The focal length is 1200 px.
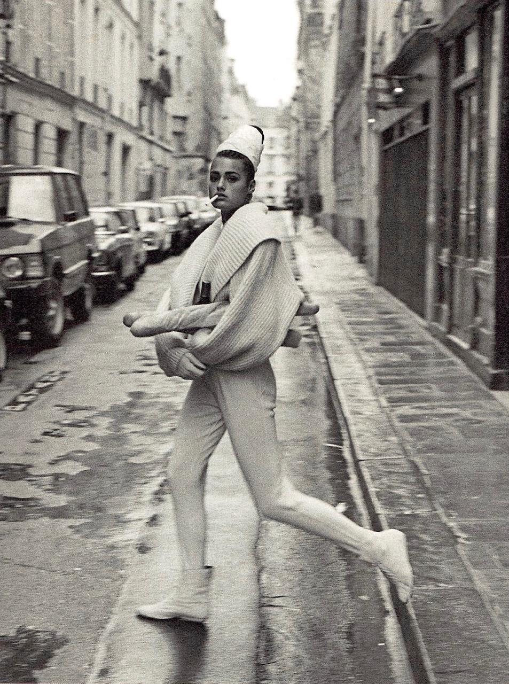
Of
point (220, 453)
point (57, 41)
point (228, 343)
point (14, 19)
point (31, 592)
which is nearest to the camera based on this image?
point (228, 343)

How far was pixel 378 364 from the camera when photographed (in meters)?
10.9

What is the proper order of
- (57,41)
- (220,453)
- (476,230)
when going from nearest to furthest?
1. (220,453)
2. (476,230)
3. (57,41)

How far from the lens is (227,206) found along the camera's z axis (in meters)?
4.05

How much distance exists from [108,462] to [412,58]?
31.8ft

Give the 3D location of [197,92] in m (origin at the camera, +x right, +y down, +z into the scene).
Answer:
(-3.61, -15.75, 75.81)

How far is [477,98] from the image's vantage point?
432 inches

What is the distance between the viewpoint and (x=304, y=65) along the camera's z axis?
242ft

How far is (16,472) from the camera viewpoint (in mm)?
7047

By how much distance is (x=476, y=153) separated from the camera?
1125 centimetres

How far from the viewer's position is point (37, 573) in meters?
5.07

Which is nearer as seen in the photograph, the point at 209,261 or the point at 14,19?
the point at 209,261

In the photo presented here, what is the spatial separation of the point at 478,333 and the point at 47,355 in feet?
15.0

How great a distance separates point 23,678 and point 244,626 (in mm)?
855

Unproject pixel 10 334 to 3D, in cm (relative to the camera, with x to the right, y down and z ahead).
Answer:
(-284, -9, 1395)

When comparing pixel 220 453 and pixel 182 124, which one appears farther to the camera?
pixel 182 124

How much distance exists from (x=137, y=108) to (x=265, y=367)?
4475 centimetres

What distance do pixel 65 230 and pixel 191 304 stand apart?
1044cm

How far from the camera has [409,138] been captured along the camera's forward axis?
53.8 feet

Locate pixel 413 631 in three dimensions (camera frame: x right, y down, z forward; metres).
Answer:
(0.53, 0.97, 4.02)

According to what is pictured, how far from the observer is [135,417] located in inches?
351

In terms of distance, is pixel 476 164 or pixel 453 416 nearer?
pixel 453 416

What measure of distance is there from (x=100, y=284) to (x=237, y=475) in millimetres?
11285
